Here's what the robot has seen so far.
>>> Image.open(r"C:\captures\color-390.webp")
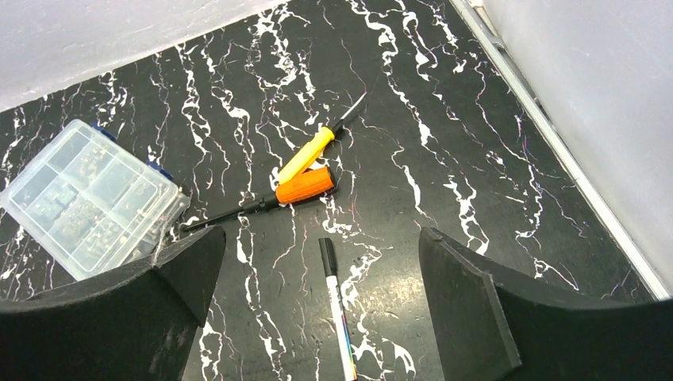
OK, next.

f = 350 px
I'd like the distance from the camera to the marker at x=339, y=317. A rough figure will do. 320 millimetres or so.
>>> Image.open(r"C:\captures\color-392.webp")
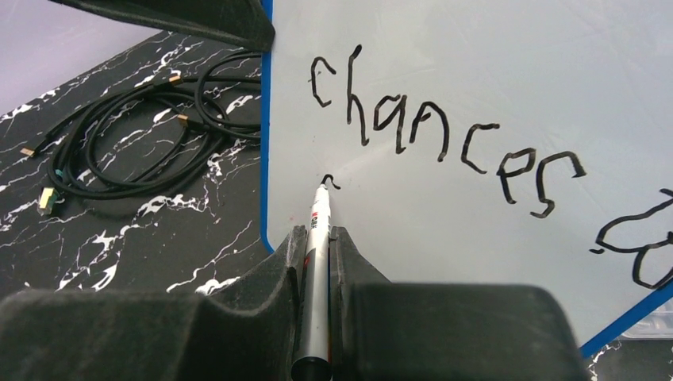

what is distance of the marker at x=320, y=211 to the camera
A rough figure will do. It's 161 millimetres away.
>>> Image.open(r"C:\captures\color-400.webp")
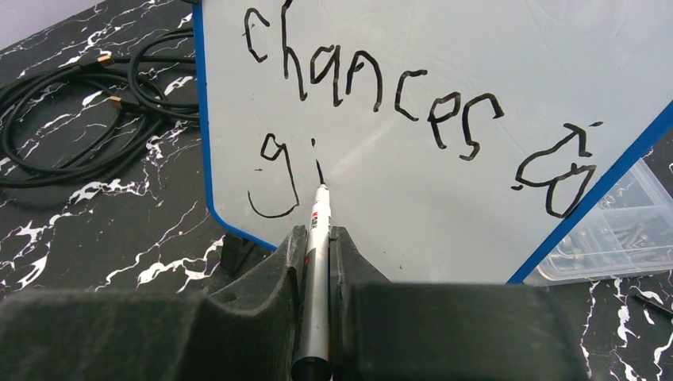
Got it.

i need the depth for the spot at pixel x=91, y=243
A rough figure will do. About 280 millimetres.
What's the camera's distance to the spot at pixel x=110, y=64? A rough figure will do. Close to 379 millimetres.
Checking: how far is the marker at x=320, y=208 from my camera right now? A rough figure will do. It's roughly 163 millimetres from the lens.
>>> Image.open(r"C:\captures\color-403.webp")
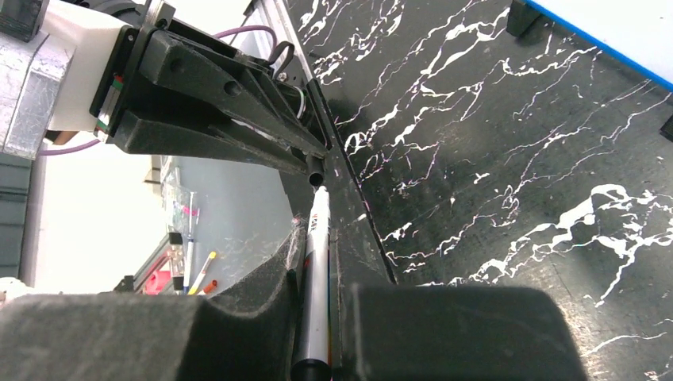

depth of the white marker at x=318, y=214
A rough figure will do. The white marker at x=318, y=214 sits about 160 millimetres away.
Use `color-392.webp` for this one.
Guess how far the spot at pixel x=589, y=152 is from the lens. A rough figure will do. 125 millimetres from the camera.
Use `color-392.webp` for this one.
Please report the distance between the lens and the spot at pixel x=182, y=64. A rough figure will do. Approximately 448 millimetres.
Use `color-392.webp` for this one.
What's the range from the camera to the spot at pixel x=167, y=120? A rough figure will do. It's roughly 392 millimetres from the lens.
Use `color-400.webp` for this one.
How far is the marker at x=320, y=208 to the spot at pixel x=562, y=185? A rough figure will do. Best guess: 106 millimetres.
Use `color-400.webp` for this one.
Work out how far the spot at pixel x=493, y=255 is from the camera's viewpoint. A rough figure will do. Close to 184 millimetres.
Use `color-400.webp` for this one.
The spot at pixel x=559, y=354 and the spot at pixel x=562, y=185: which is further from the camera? Looks like the spot at pixel x=562, y=185.
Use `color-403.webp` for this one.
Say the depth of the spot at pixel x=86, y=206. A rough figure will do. Close to 2038 millimetres.
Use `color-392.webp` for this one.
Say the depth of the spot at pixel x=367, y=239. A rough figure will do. The spot at pixel x=367, y=239 sits about 207 millimetres away.
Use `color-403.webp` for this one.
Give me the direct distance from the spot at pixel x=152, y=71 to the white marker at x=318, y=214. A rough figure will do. Looks like 104 millimetres.
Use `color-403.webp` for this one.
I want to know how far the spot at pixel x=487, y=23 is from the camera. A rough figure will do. About 337 millimetres from the camera.
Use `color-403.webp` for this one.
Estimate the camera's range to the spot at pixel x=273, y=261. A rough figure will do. It's roughly 101 millimetres from the lens.
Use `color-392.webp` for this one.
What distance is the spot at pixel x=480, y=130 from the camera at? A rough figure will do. It's about 140 millimetres away.
